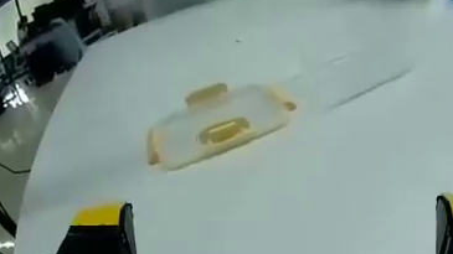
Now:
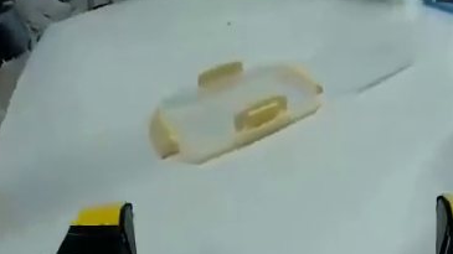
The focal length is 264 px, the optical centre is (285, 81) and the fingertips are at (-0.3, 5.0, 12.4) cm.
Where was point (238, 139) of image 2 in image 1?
[207, 151]
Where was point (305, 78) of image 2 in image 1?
[277, 97]
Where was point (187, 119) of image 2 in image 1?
[172, 134]
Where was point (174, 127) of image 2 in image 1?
[159, 141]
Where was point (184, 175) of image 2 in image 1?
[163, 180]
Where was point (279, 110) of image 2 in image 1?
[241, 129]
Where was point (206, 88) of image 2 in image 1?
[195, 107]
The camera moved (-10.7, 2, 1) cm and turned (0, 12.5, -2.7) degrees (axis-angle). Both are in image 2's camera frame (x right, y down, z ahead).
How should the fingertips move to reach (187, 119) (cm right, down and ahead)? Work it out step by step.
In image 1: (172, 134)
Lens distortion: large, but it has little effect on this depth
Corrected for the turn = (172, 134) rotated by (0, -12.5, 2.7) degrees = (93, 133)
Shift in x = 93 - 187 = -94 px
Pixels from centre = 93 - 285 = -192 px
Depth = (focal length * move right - pixels from centre * move ahead) / shift = (264 * (-10.7) - (-192) * 1) / (-94) = (-2824.8 - (-192)) / (-94) = -2632.8 / (-94) = 28.0 cm
Right of the camera ~ -11.0 cm
Down from the camera ~ 4.3 cm
From the fingertips = (right, down, depth) - fingertips = (-11.0, 4.3, 28.0) - (-0.3, 5.0, 12.4) = (-10.7, -0.7, 15.6) cm
Between the fingers? no
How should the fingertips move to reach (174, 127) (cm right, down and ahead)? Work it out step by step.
In image 1: (159, 141)
Lens distortion: too large to triangulate
Depth ~ 26.5 cm
Right of the camera ~ -12.0 cm
Down from the camera ~ 4.9 cm
From the fingertips = (right, down, depth) - fingertips = (-12.0, 4.9, 26.5) - (-0.3, 5.0, 12.4) = (-11.7, -0.1, 14.1) cm
Between the fingers? no
